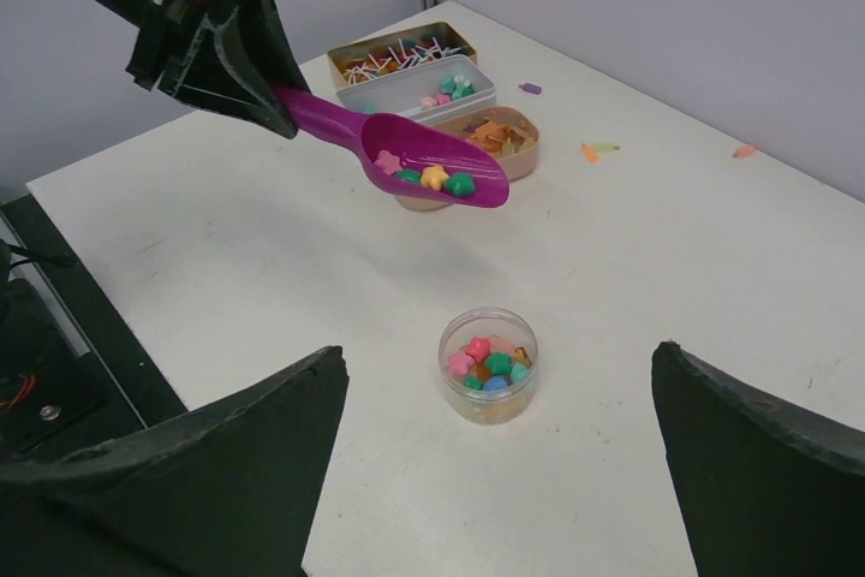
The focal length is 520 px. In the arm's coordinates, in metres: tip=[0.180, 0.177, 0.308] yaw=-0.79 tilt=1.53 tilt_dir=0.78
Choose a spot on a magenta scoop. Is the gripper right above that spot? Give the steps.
Magenta scoop: pixel (364, 132)
Going straight down, the gripper lands at: (494, 557)
Error right in the picture ≈ -0.097 m
Error up in the picture ≈ 0.243 m
Picture right, in the arm's axes = (cos(yaw), sin(yaw)) = (cos(-0.79), sin(-0.79)) = (0.704, -0.710)
Picture up, in the arm's axes = (-sin(yaw), cos(yaw)) = (0.710, 0.704)
Move = error right × picture right + error up × picture up = -0.097 × (0.704, -0.710) + 0.243 × (0.710, 0.704) = (0.104, 0.240) m
Goal = tip + move = (0.180, 0.177) + (0.104, 0.240) = (0.284, 0.417) m
Distance to move = √(0.104² + 0.240²) = 0.262 m
Lined up (within 0.02 m)? 0.262 ≥ 0.02, so no
